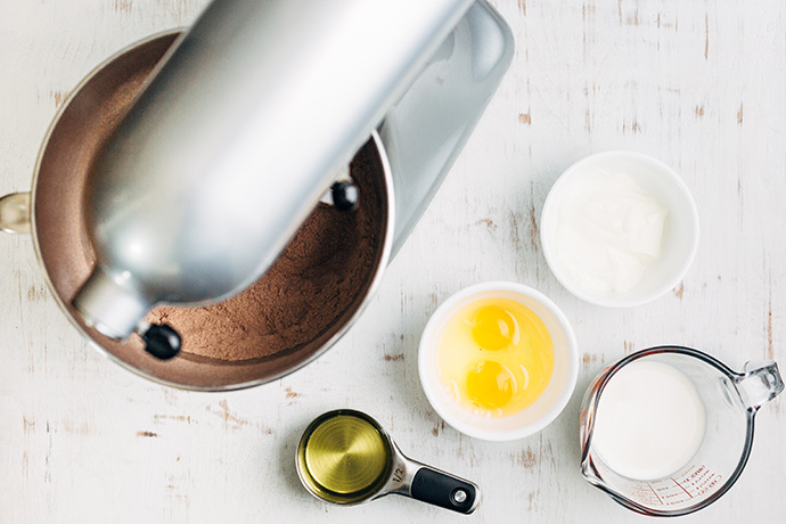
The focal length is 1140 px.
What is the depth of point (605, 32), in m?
0.787
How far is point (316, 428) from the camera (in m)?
0.761
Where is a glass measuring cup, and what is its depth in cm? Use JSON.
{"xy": [717, 440], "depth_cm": 77.2}
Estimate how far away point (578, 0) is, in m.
0.784
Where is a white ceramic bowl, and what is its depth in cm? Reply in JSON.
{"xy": [542, 402], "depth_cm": 75.3}
